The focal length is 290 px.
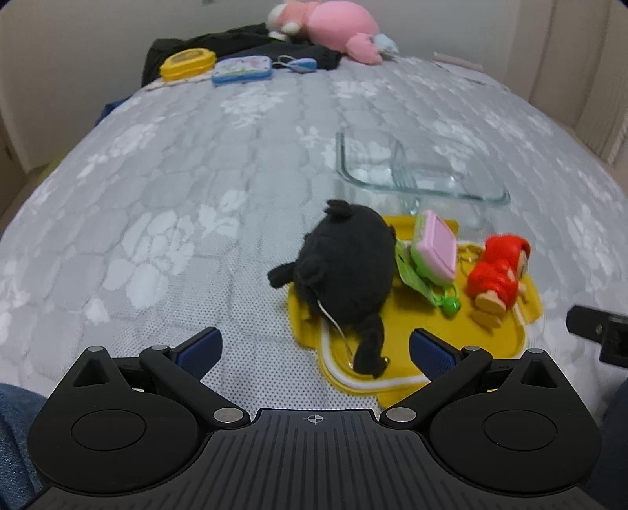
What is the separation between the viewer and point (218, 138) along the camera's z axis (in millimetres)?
402

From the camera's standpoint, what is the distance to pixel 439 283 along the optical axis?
21.5 cm

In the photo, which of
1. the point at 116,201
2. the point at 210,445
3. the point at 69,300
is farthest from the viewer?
the point at 116,201

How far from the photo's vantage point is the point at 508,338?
0.203 meters

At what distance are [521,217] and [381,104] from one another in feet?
1.172

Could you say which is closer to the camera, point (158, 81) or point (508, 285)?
point (508, 285)

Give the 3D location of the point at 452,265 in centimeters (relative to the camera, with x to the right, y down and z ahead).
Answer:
(11.0, 0.5, 21.6)

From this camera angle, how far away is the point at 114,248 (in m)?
0.254

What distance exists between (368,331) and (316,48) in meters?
0.795

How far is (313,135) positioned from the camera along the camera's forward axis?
1.346ft

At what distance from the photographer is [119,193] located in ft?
1.026

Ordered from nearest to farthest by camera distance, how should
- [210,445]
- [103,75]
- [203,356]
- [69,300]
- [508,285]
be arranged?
[210,445] < [203,356] < [508,285] < [69,300] < [103,75]

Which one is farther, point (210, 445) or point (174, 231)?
point (174, 231)

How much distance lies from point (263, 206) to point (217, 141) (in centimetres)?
17.9

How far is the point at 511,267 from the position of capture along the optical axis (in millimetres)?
197

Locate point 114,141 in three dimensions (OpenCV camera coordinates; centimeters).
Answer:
(-36.8, -21.4, 41.4)

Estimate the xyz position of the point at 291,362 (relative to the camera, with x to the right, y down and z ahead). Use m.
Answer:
(-0.016, 0.073, 0.196)

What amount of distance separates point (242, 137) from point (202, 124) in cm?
10.7

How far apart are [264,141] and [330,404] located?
1.159 ft

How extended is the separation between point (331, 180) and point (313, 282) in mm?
200

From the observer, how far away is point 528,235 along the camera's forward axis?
11.56 inches

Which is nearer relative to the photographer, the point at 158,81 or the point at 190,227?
the point at 190,227

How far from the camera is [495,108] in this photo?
2.074 feet
